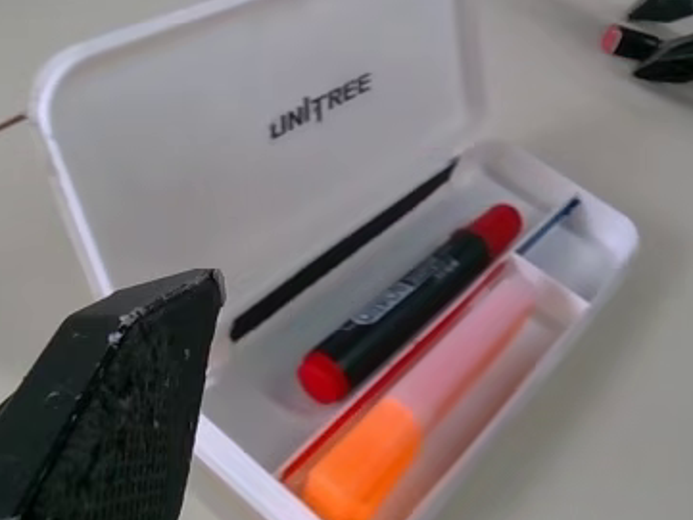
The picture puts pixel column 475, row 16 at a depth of 12.7 in.
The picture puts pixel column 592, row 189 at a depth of 14.4 in.
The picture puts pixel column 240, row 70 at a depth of 9.3 in.
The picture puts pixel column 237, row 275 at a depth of 9.9 in.
